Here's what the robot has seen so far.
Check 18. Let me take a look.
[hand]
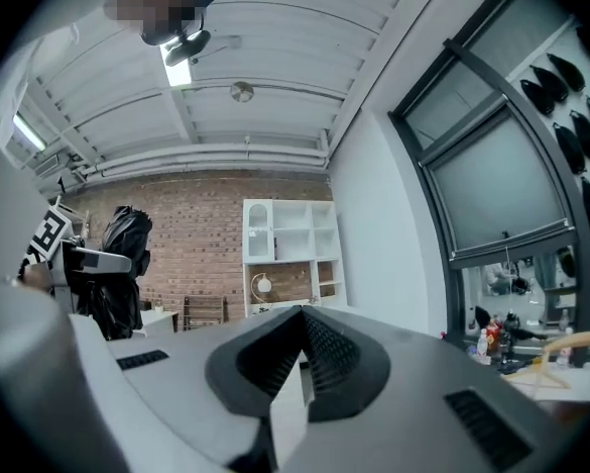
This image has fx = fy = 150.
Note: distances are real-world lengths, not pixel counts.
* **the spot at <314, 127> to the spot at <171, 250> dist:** 2.43 meters
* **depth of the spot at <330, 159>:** 2.13 meters
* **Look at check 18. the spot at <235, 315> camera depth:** 1.56 meters
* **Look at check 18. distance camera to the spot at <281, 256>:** 1.75 meters
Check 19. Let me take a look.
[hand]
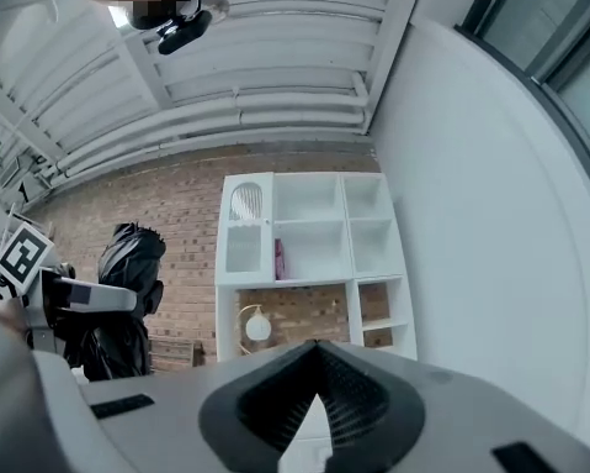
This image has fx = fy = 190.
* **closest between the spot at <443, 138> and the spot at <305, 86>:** the spot at <443, 138>
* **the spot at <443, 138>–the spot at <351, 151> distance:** 0.98 meters
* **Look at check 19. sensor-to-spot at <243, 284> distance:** 0.93 meters
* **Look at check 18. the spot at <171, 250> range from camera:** 1.60 meters
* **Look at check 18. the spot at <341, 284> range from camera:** 1.58 meters
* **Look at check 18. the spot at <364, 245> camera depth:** 1.43 meters
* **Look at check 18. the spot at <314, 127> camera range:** 1.80 meters
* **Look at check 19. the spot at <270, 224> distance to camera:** 1.01 meters
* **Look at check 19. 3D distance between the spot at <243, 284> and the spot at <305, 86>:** 1.77 meters
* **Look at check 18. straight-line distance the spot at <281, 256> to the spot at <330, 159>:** 1.62 meters
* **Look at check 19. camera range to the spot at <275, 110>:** 1.39 meters
